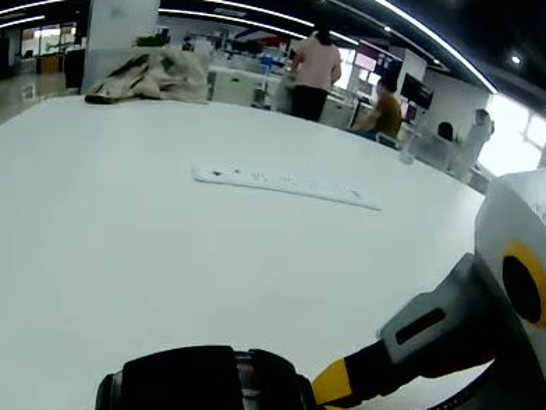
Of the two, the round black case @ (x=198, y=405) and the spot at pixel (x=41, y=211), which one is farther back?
Probably the spot at pixel (x=41, y=211).
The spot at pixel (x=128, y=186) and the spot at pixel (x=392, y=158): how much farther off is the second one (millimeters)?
It's 634mm deeper.
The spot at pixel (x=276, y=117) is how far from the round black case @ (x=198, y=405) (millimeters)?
Close to 896mm.
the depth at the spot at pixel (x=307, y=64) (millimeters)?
Somewhere near 2799mm.
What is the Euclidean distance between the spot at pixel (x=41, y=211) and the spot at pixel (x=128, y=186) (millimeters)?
~107mm
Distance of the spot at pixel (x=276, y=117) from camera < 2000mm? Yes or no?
yes
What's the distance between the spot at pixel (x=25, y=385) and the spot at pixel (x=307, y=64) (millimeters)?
Straight line: 3157mm.
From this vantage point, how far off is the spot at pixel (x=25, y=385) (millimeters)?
About 98mm.
